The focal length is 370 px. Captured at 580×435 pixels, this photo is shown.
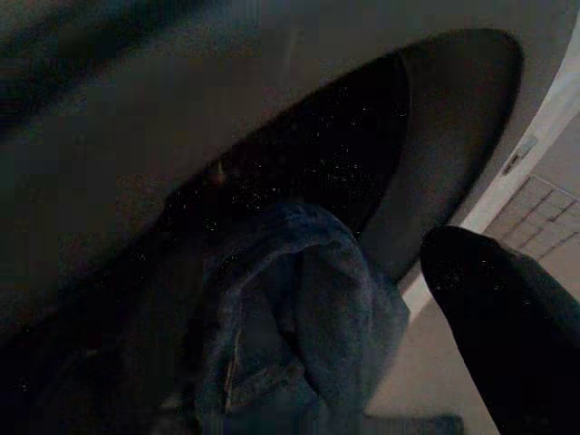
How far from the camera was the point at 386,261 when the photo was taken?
344mm

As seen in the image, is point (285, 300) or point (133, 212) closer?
point (133, 212)

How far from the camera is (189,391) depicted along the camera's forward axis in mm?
226

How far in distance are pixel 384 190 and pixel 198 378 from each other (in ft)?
0.630

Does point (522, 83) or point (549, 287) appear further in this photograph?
point (522, 83)

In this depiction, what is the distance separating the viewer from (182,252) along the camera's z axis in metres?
0.086

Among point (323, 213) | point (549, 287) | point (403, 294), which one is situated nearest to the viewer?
point (549, 287)

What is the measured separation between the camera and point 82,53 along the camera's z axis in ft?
0.203

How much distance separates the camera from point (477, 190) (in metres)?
0.270

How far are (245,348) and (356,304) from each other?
3.49 inches

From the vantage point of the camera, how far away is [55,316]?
0.068m

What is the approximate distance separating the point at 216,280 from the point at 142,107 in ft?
0.576

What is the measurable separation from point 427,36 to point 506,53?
0.070 meters

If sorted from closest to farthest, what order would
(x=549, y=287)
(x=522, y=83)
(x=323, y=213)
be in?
(x=549, y=287), (x=522, y=83), (x=323, y=213)

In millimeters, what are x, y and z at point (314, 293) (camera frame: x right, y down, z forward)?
(17, 58, 283)

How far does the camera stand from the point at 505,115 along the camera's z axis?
19.4 centimetres

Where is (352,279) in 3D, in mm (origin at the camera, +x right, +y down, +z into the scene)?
(43, 46, 269)

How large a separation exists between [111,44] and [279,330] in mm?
253

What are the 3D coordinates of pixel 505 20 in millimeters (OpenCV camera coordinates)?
(70, -65, 122)

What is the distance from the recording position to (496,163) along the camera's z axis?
0.239 metres

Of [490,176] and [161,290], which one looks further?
[490,176]

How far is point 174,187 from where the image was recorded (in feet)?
0.252
